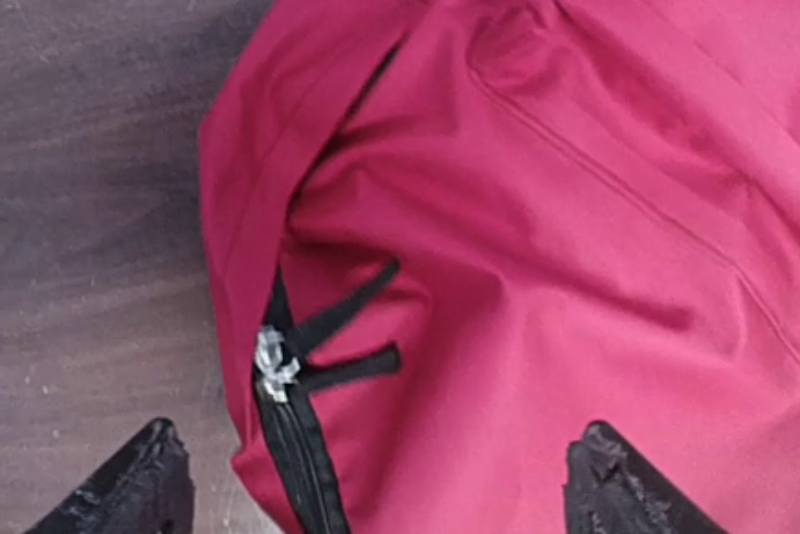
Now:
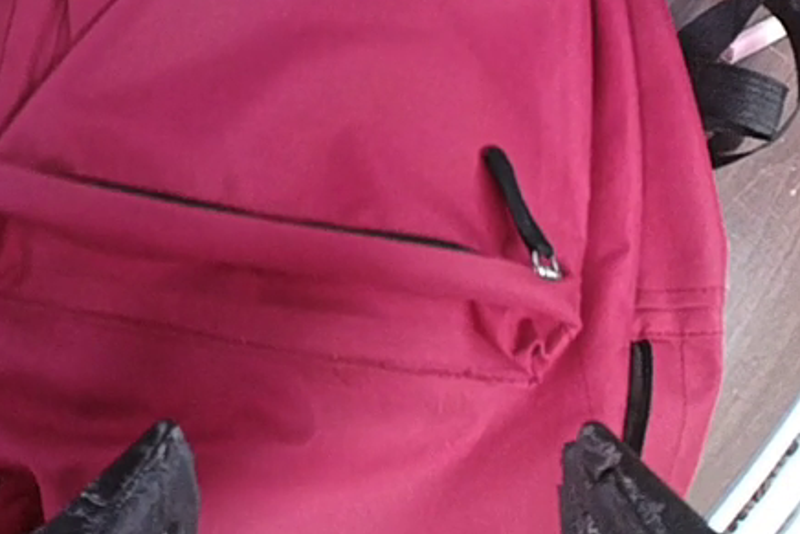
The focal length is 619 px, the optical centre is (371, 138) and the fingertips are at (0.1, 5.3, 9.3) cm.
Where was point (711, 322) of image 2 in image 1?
out of view
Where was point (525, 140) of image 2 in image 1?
out of view
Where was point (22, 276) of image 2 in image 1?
[534, 88]
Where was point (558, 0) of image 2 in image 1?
out of view
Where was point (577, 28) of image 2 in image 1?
out of view
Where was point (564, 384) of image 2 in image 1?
out of view
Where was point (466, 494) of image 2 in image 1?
[764, 455]
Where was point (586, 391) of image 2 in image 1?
out of view
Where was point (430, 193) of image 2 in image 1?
out of view
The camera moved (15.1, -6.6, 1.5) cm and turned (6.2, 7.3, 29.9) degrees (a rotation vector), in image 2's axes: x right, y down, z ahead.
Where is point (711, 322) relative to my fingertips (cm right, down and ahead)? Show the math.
Match in image 1: out of view, so can't triangulate
Depth by eye ≈ 20.1 cm
Right of the camera ≈ 12.7 cm
Down from the camera ≈ 6.9 cm
From the fingertips = (right, down, depth) − fingertips = (12.7, 6.9, 20.1) − (0.1, 5.3, 9.3) = (12.6, 1.6, 10.8) cm
Would closing now pinch that exact spot? no
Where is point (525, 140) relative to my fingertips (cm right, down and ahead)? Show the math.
Match in image 1: out of view, so can't triangulate
Depth by eye ≈ 22.8 cm
Right of the camera = (x − centre x) × depth ÷ focal length = (525 − 371) × 22.8 ÷ 619 = 5.7 cm
Down from the camera = (y − centre y) × depth ÷ focal length = (140 − 138) × 22.8 ÷ 619 = 0.1 cm
From the fingertips = (right, down, depth) − fingertips = (5.7, 0.1, 22.8) − (0.1, 5.3, 9.3) = (5.6, -5.2, 13.5) cm
Would closing now pinch that exact spot? no
